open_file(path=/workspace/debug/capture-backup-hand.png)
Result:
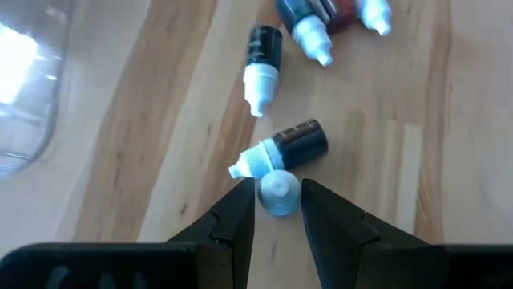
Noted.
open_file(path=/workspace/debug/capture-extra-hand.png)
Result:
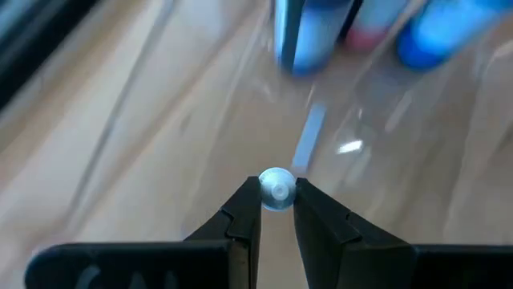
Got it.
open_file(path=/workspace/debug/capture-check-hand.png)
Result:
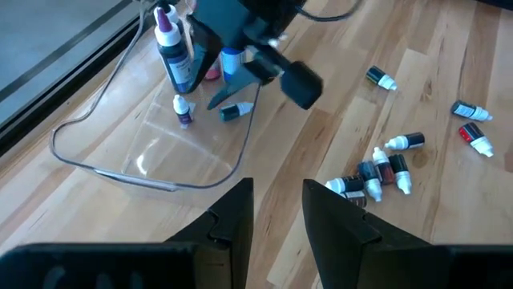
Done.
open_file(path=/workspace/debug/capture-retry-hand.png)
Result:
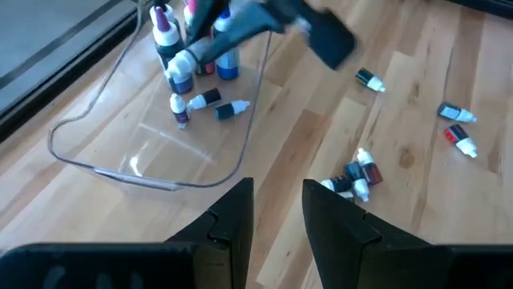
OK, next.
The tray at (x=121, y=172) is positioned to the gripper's left.
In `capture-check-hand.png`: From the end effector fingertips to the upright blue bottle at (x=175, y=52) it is 27.0 cm.
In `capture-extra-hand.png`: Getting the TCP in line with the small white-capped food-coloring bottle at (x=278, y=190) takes 0.3 cm left and 0.7 cm up.
